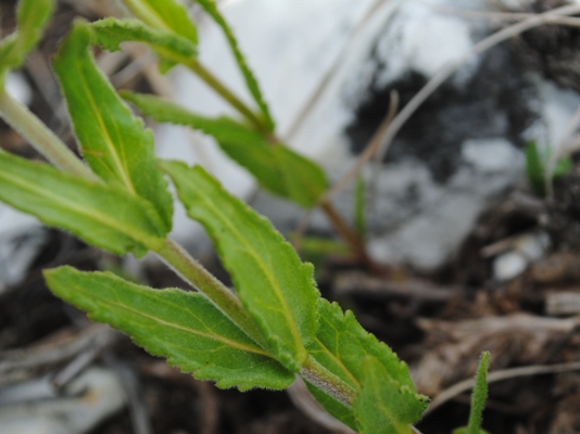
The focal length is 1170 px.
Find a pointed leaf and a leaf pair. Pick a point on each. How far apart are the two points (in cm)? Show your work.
Pointed leaf: at (49, 194), depth ≈ 10.4 cm
Leaf pair: at (201, 318), depth ≈ 11.3 cm
Difference in the image plane ≈ 1.7 cm
Depth difference = 11.3 - 10.4 = 0.9 cm
Straight-line distance = √(difference in the image plane² + depth difference²) = √(1.7² + 0.9²) = 1.9 cm
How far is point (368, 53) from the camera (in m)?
0.179
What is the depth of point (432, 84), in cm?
16.7
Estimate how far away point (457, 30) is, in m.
0.174
